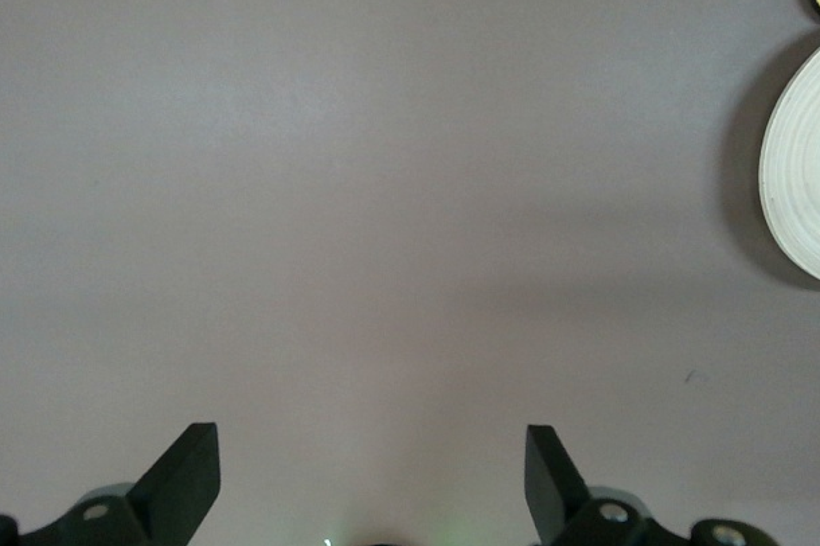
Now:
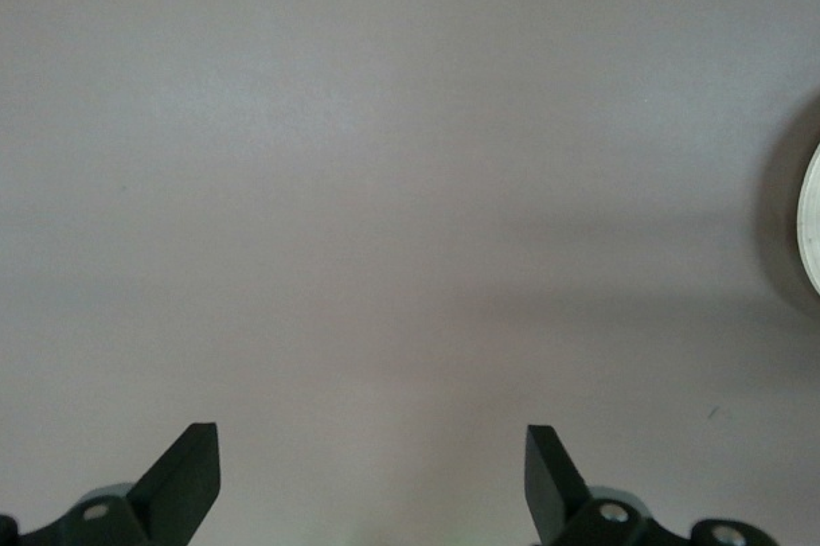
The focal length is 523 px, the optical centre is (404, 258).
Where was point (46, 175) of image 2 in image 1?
[17, 174]
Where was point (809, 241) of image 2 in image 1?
[772, 200]
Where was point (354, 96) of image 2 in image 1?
[318, 79]
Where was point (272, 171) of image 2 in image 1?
[241, 158]
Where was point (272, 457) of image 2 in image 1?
[259, 443]
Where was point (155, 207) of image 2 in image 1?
[128, 200]
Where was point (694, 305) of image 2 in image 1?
[665, 270]
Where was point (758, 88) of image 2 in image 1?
[716, 51]
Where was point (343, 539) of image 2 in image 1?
[334, 521]
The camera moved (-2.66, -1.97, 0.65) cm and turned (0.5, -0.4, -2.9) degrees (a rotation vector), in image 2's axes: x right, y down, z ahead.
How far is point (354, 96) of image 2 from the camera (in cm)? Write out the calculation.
Match in image 1: (318, 79)
Lens distortion: small
Without the rotation = (318, 79) rotated by (-0.5, 0.4, 2.9) degrees = (331, 80)
Disparity in x = 331 − 354 = -23 px
Pixels from centre = 331 − 404 = -73 px
Depth = (focal length × move right − pixels from centre × move ahead) ÷ disparity = (523 × (-2.66) − (-73) × 0.65) ÷ (-23) = (-1391.18 − (-47.45)) ÷ (-23) = -1343.73 ÷ (-23) = 58.4 cm
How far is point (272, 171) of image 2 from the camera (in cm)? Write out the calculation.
Match in image 1: (241, 158)
Lens distortion: small
Without the rotation = (241, 158) rotated by (-0.5, 0.4, 2.9) degrees = (250, 155)
Disparity in x = 250 − 272 = -22 px
Pixels from centre = 250 − 404 = -154 px
Depth = (focal length × move right − pixels from centre × move ahead) ÷ disparity = (523 × (-2.66) − (-154) × 0.65) ÷ (-22) = (-1391.18 − (-100.1)) ÷ (-22) = -1291.08 ÷ (-22) = 58.7 cm
